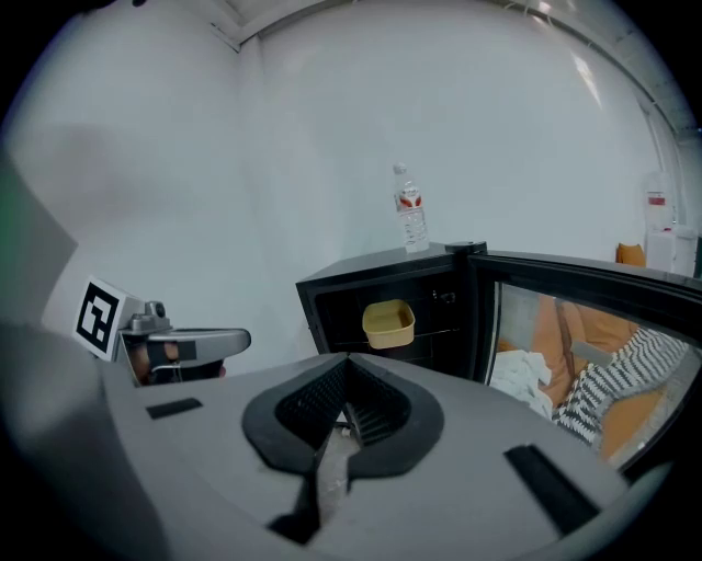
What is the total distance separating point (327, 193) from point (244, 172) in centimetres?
41.6

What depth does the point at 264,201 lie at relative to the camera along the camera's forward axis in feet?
2.21

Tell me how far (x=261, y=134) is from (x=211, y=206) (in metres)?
0.47

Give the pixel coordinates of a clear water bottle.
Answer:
(412, 212)

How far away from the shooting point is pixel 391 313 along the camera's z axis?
0.46 m

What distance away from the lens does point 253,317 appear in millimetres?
571

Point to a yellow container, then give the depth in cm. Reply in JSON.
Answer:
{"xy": [389, 323], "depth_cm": 41.6}

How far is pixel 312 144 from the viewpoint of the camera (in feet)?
1.92

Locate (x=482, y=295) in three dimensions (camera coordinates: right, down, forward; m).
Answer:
(0.219, 0.032, 0.235)

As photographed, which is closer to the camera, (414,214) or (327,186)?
(414,214)

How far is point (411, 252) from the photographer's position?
0.40 metres

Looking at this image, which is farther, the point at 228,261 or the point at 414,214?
the point at 228,261

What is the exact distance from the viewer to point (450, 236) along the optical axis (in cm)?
57.7

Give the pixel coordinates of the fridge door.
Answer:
[598,295]

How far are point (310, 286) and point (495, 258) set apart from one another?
34.3cm

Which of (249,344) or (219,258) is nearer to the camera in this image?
(249,344)

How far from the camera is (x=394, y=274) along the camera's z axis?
310 millimetres

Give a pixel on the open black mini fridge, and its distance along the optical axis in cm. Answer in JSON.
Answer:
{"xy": [377, 274], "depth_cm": 31.7}

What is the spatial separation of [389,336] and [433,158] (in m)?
0.65

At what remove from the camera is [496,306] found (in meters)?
0.23

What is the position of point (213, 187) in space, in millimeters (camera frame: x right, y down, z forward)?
(-503, -323, 456)
